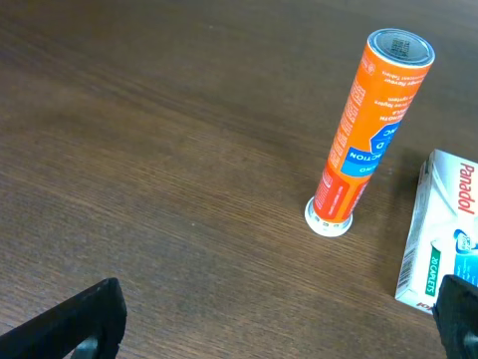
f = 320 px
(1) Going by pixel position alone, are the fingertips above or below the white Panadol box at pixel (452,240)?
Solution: In the camera image, the fingertips are below the white Panadol box at pixel (452,240).
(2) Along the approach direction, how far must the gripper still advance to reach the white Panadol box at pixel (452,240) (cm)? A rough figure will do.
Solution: Around 10 centimeters forward.
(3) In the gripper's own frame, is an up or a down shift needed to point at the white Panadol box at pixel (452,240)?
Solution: Shift down.
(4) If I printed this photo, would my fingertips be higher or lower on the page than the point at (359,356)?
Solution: In the photo, the fingertips appear higher than the point at (359,356).
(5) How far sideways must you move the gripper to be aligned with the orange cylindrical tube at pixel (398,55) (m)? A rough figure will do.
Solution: I'd say 0.05 meters right.
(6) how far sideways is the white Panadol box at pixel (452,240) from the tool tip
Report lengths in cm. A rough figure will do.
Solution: Close to 11 centimeters right.
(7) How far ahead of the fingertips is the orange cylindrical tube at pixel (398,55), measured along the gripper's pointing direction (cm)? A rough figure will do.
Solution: Around 7 centimeters forward.
